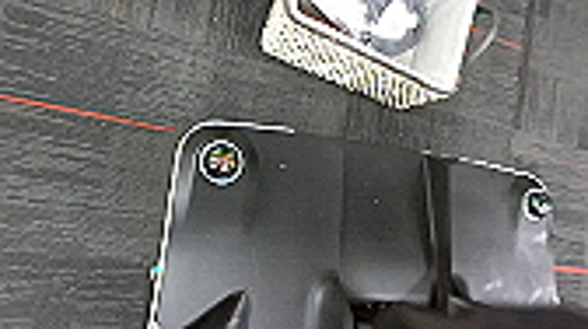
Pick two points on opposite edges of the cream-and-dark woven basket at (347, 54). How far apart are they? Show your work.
Actual span ~ 39.4 cm
Edge pixels: (271, 54), (460, 54)
Apparent span = 460 - 271 = 189 px
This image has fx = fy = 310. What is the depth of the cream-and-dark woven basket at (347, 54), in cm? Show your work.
Distance = focal length * actual span / apparent span = 310 * 39.4 / 189 = 64.6 cm
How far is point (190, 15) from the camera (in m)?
0.65
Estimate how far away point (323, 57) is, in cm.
63.5
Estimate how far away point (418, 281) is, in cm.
49.4
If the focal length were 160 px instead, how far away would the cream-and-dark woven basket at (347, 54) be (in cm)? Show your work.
Distance = focal length * actual span / apparent span = 160 * 39.4 / 189 = 33.4 cm
